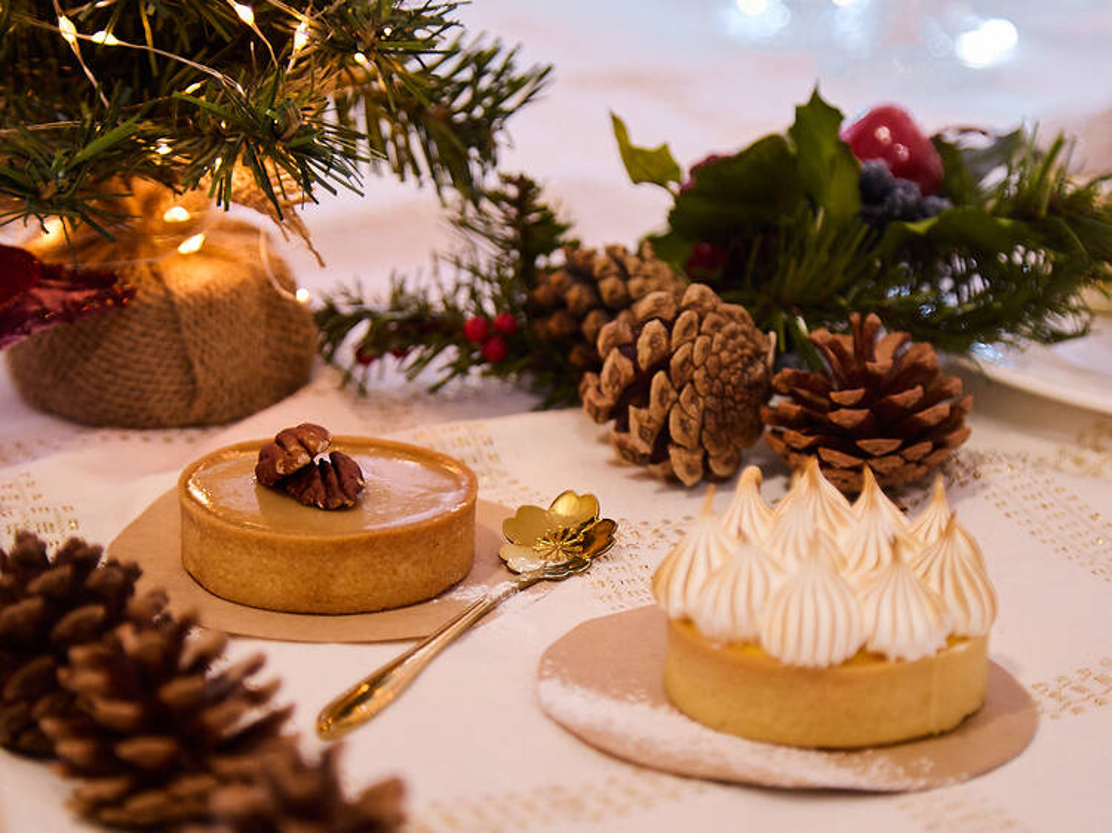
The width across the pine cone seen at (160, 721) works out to 1.9 inches.
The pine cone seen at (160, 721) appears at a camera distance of 15.5 inches.
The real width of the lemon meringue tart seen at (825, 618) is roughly 3.1 inches.
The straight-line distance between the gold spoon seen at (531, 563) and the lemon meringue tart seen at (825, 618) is 5.1 inches.
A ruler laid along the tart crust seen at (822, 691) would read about 3.0 inches.
